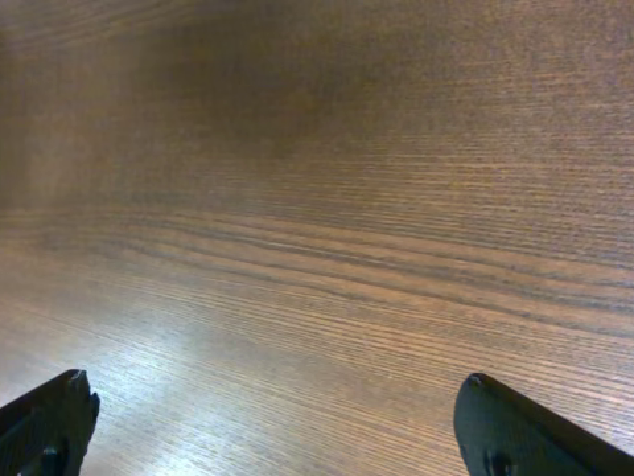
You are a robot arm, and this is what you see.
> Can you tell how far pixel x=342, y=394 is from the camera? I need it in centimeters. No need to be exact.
The depth is 24 centimeters.
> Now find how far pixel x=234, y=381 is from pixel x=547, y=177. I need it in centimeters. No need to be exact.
21 centimeters or so.
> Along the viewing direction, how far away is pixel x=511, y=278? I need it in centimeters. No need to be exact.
Roughly 20 centimeters from the viewpoint.
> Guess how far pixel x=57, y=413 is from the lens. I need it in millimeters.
About 75 millimeters from the camera.
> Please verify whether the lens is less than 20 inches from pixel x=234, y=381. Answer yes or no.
Yes
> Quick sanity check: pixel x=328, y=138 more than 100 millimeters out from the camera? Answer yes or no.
Yes
